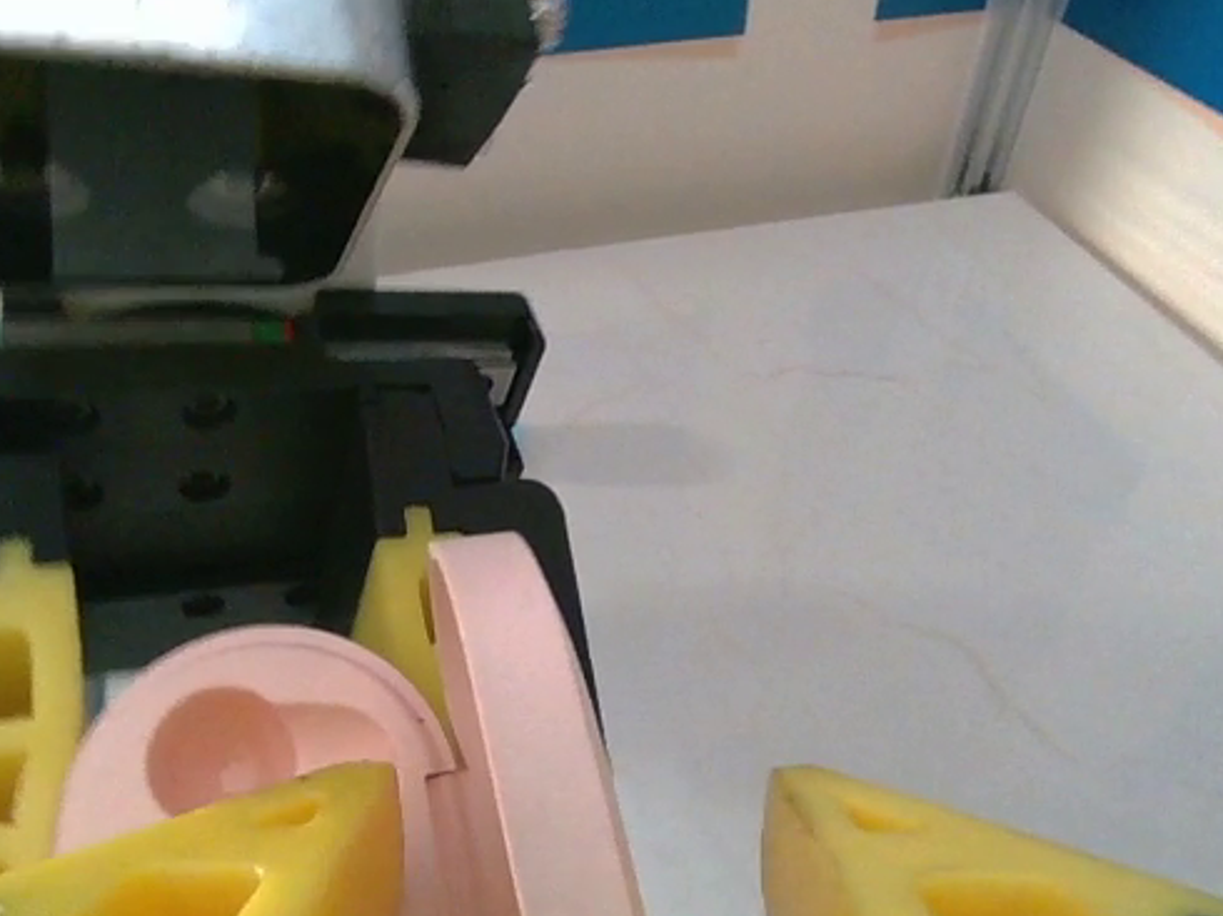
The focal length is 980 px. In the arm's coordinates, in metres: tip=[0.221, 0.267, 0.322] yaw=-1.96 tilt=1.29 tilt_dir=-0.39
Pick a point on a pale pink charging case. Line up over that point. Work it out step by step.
Pale pink charging case: pixel (520, 897)
Spot straight below the gripper: (583, 811)
Error right in the picture ≈ -0.004 m
Error up in the picture ≈ -0.017 m
Picture right, in the arm's axes = (cos(yaw), sin(yaw)) = (cos(-1.96), sin(-1.96)) = (-0.379, -0.925)
Picture up, in the arm's axes = (-sin(yaw), cos(yaw)) = (0.925, -0.379)
Move = error right × picture right + error up × picture up = -0.004 × (-0.379, -0.925) + (-0.017) × (0.925, -0.379) = (-0.014, 0.010) m
New position = tip + move = (0.221, 0.267) + (-0.014, 0.010) = (0.207, 0.277) m
Length of the move = √((-0.014)² + 0.010²) = 0.017 m
Lined up before the move (within 0.02 m)? 0.017 < 0.02, so yes
